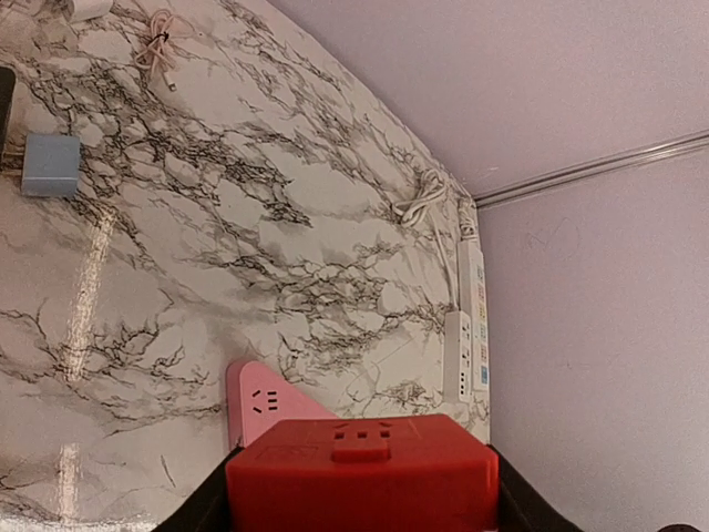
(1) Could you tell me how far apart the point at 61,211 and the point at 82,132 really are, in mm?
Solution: roughly 69 millimetres
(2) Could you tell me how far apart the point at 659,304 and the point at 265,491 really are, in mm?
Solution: roughly 865 millimetres
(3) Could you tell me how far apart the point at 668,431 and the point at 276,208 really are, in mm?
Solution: roughly 831 millimetres
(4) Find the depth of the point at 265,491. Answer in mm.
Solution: roughly 66 millimetres
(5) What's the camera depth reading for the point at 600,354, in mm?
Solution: roughly 684 millimetres
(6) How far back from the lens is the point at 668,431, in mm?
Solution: roughly 539 millimetres
